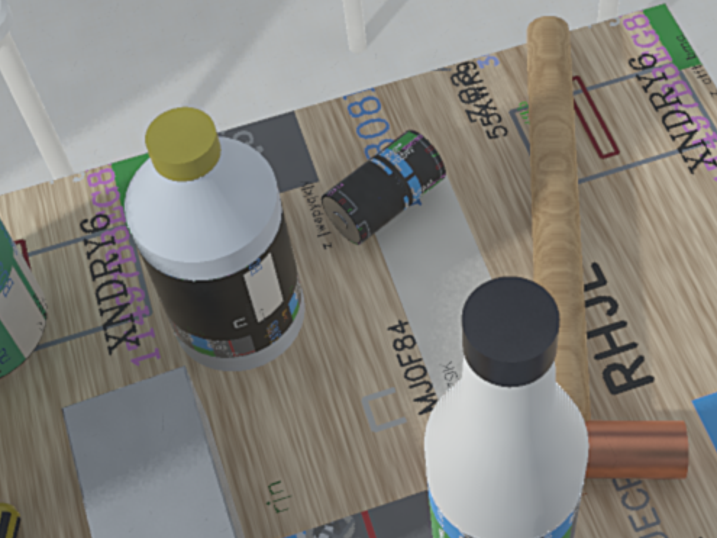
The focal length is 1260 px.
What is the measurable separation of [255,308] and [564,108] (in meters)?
0.210

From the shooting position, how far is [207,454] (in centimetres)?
55.6

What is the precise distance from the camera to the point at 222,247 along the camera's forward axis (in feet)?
1.811

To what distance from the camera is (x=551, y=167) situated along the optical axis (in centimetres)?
66.1

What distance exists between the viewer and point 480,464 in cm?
43.3

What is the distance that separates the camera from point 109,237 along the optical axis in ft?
2.271

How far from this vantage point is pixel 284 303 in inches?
24.31

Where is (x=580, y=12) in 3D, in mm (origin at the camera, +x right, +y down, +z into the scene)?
(350, -405, 1970)

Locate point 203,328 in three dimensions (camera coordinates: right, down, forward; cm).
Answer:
(-7.4, 2.8, 60.6)

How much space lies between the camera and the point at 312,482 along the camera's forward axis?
23.95 inches

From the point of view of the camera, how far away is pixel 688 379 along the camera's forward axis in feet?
2.031

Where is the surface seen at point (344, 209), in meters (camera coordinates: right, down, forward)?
(-0.007, -0.031, 0.652)

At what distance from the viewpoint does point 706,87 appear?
71.2 cm
